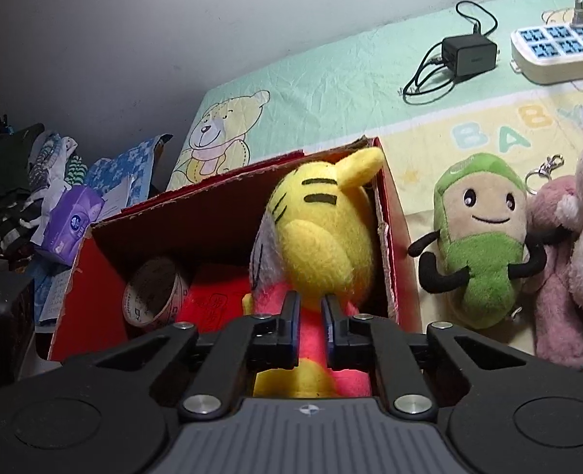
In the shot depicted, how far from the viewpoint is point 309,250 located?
0.548 feet

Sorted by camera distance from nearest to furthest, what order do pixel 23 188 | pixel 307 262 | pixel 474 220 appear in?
1. pixel 307 262
2. pixel 474 220
3. pixel 23 188

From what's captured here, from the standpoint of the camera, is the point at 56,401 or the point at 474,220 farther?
the point at 474,220

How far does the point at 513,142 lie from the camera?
31.4cm

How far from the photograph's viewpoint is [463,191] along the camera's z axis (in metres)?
0.237

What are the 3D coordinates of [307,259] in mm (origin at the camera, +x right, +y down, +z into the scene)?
(7, 10, 166)

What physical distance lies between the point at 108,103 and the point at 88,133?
13.0cm

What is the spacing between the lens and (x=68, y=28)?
543 mm

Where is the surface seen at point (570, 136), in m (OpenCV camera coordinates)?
(0.290, -0.099, 0.281)

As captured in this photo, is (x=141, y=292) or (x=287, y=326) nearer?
(x=287, y=326)

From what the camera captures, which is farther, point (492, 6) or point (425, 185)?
point (492, 6)

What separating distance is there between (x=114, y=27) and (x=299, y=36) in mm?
369

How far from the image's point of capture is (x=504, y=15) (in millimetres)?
422

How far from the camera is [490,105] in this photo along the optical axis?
0.351m

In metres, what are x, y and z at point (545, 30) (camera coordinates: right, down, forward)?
(0.331, -0.266, 0.325)

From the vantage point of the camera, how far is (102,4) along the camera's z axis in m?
0.508

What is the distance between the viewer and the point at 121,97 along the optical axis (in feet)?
2.296

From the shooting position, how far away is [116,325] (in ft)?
1.105

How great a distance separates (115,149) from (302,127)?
604 mm

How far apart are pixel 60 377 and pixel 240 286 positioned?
10.07 inches

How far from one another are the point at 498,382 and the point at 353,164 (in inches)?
5.98

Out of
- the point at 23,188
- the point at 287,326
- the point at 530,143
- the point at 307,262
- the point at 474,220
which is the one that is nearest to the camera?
the point at 287,326

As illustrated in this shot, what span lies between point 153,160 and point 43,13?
1.389ft
